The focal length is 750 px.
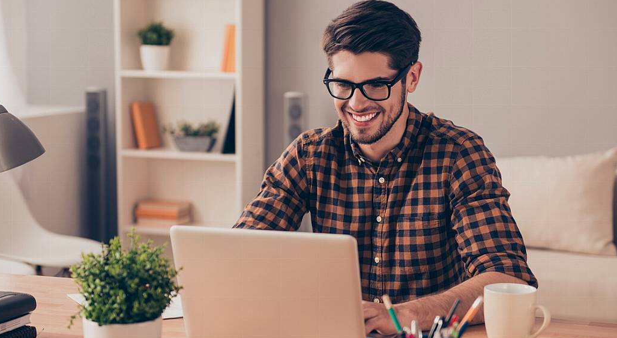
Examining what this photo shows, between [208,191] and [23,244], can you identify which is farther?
[208,191]

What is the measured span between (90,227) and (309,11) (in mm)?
1600

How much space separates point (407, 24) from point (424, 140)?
27cm

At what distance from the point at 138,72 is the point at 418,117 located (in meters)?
2.09

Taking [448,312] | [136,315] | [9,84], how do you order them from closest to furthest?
[136,315] → [448,312] → [9,84]

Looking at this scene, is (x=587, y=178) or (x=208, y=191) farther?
(x=208, y=191)

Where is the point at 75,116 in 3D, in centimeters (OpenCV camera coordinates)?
(-117, -26, 376)

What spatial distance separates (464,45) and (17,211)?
207 centimetres

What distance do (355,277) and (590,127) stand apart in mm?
2436

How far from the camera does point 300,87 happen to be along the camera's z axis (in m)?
3.65

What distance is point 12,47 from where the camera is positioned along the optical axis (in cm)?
379

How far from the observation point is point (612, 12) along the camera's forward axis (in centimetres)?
322

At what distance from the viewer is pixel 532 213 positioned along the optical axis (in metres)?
3.07

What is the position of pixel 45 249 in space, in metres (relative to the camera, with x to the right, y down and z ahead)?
(-1.08, 0.33, 3.08)

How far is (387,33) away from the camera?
1.70m

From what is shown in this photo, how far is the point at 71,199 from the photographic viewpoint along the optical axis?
12.5 ft

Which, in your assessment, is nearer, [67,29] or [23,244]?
[23,244]

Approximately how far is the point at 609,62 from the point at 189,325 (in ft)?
8.42

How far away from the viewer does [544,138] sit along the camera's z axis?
335cm

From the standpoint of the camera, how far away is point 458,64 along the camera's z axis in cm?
343

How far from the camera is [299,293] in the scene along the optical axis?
1.19 metres

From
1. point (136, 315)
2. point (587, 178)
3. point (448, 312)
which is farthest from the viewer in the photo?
point (587, 178)

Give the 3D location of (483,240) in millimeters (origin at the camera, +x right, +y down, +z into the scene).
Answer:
(365, 149, 1572)
